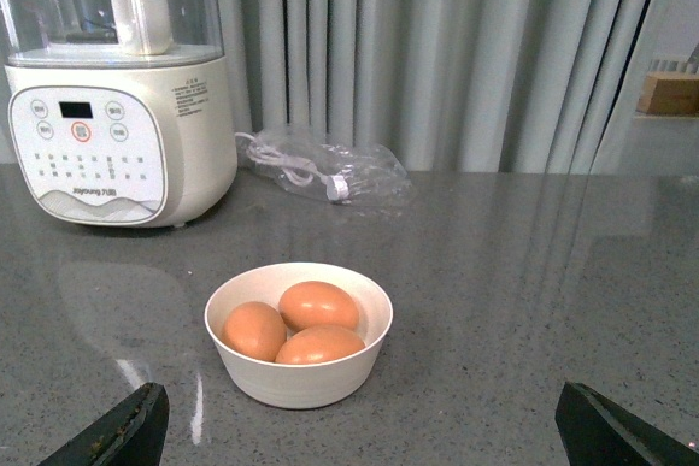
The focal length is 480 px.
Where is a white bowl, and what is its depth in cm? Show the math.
Position in the image: (274, 384)
Opposite edges: (211, 335), (383, 335)
Apparent span = 383 - 211 = 172 px
Physical span ≈ 10.6 cm
Depth = focal length × physical span / apparent span = 480 × 10.6 / 172 = 29.6 cm
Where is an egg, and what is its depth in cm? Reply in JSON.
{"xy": [253, 330], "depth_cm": 29.1}
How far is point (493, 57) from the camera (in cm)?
63.4
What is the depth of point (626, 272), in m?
0.439
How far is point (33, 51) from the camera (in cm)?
44.9
